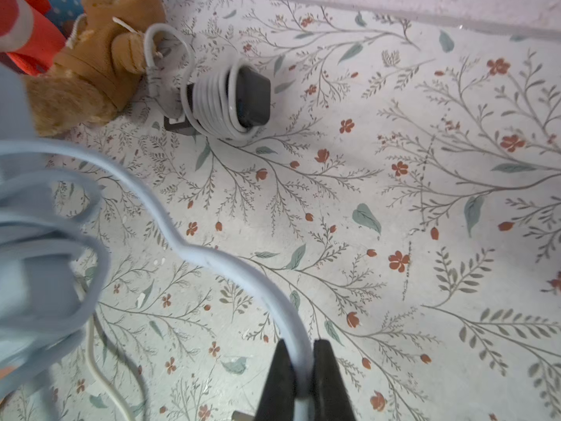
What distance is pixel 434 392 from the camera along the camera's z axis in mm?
181

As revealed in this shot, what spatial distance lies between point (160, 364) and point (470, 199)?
1.109ft

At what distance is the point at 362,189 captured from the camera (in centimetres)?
25.0

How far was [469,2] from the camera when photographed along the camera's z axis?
26.6cm

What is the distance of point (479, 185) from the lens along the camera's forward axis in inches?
8.08

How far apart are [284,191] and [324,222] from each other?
0.059m

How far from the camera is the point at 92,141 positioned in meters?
0.495

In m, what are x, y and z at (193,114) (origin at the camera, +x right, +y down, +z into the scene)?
(-0.101, -0.105, 0.318)

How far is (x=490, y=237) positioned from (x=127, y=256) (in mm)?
406

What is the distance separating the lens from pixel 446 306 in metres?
0.192

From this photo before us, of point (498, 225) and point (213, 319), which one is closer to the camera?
point (498, 225)

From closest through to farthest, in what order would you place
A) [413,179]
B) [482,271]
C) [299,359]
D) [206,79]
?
[299,359] → [482,271] → [413,179] → [206,79]

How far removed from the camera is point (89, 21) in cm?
42.6

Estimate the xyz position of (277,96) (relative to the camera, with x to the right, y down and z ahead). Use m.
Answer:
(-0.002, -0.136, 0.336)

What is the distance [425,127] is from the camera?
240mm

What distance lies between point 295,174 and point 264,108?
74 millimetres

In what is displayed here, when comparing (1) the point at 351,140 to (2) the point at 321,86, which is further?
(2) the point at 321,86

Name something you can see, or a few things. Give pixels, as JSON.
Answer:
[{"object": "cord", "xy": [216, 262]}]
